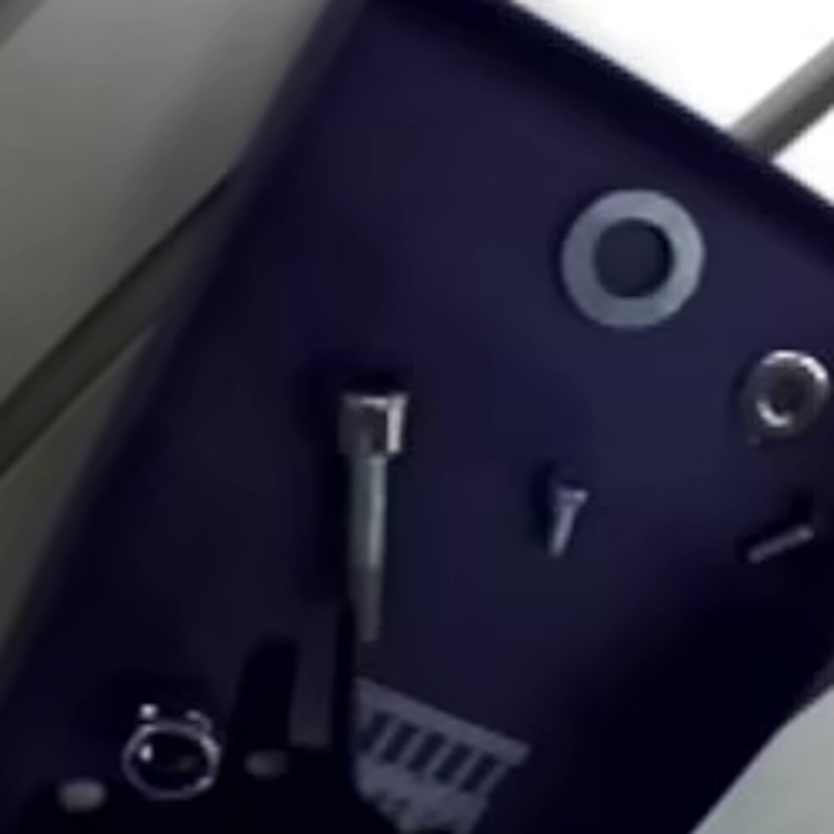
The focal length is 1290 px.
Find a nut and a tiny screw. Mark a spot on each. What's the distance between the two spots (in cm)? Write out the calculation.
Nut: pixel (785, 388), depth ≈ 21.6 cm
Tiny screw: pixel (562, 495), depth ≈ 21.5 cm
Gap in the image plane ≈ 4.4 cm
Depth gap = 21.6 − 21.5 = 0.1 cm
Distance = √(gap in the image plane² + depth gap²) = √(4.4² + 0.1²) = 4.4 cm
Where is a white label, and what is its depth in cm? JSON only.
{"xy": [405, 755], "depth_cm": 24.5}
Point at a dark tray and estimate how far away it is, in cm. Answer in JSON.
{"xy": [318, 268], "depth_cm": 19.9}
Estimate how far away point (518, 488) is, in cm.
22.0
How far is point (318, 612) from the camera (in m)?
0.229
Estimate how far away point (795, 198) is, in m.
0.185
